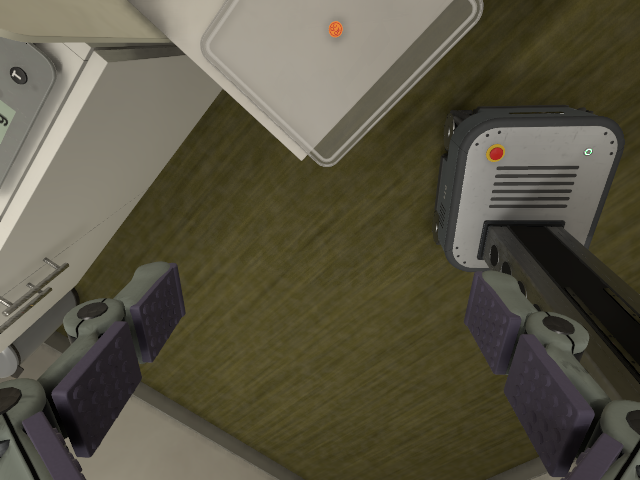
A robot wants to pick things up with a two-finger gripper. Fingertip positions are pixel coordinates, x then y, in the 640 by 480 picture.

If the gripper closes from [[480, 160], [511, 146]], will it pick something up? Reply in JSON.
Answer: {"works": true}

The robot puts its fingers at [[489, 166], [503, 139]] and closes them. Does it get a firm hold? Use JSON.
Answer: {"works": true}

